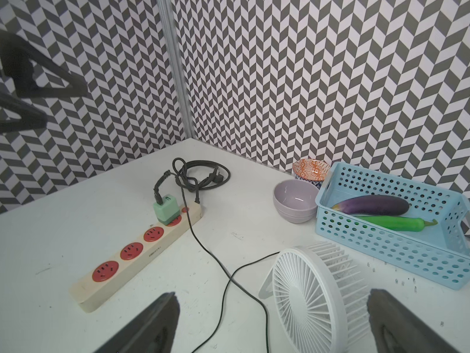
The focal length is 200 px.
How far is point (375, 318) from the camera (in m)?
0.083
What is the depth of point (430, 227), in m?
0.455
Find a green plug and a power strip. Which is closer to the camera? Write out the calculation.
Green plug: at (167, 211), depth ≈ 41.1 cm
Power strip: at (100, 283), depth ≈ 31.4 cm
Depths: 31.4 < 41.1
Closer to the camera: power strip
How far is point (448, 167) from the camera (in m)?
0.422
